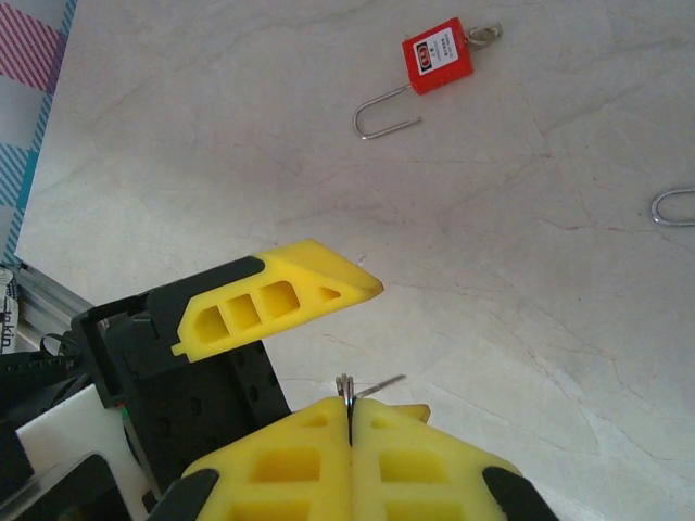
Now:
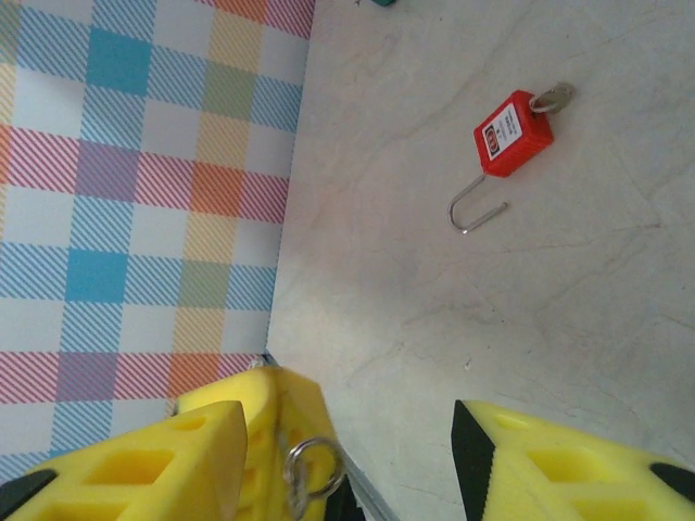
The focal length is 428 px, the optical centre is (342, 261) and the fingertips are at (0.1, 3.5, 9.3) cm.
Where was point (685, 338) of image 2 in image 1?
[557, 235]
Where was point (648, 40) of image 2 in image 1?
[560, 14]
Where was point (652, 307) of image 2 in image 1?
[536, 214]
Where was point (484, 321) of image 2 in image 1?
[385, 222]
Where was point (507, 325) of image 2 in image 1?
[409, 225]
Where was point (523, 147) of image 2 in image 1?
[455, 71]
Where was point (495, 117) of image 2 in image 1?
[430, 36]
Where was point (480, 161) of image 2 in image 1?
[407, 73]
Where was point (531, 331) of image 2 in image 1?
[433, 230]
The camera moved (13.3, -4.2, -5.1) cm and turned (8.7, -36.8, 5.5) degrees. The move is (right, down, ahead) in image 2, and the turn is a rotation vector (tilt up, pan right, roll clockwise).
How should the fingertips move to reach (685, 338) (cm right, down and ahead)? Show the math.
In image 1: (557, 235)
Lens distortion: small
Corrected for the turn = (557, 235) rotated by (-8.7, 36.8, -5.5) degrees = (1190, 247)
Shift in x = 1190 − 685 = 505 px
Pixels from centre = 1190 − 342 = 848 px
Depth = (focal length × move right − pixels from centre × move ahead) / shift = (428 × 13.3 − 848 × (-5.1)) / 505 = (5692.4 − (-4324.8)) / 505 = 10017.2 / 505 = 19.8 cm
Right of the camera ≈ 16.1 cm
Down from the camera ≈ 3.6 cm
Offset = (right, down, depth) − fingertips = (16.1, 3.6, 19.8) − (0.1, 3.5, 9.3) = (16.0, 0.1, 10.5) cm
Between the fingers? no
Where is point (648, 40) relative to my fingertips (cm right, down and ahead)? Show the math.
In image 1: (560, 14)
Lens distortion: small
Corrected for the turn = (560, 14) rotated by (-8.7, 36.8, -5.5) degrees = (1058, -122)
Shift in x = 1058 − 648 = 410 px
Pixels from centre = 1058 − 342 = 716 px
Depth = (focal length × move right − pixels from centre × move ahead) / shift = (428 × 13.3 − 716 × (-5.1)) / 410 = (5692.4 − (-3651.6)) / 410 = 9344 / 410 = 22.8 cm
Right of the camera ≈ 16.5 cm
Down from the camera ≈ -11.9 cm
Offset = (right, down, depth) − fingertips = (16.5, -11.9, 22.8) − (0.1, 3.5, 9.3) = (16.4, -15.4, 13.5) cm
Between the fingers? no
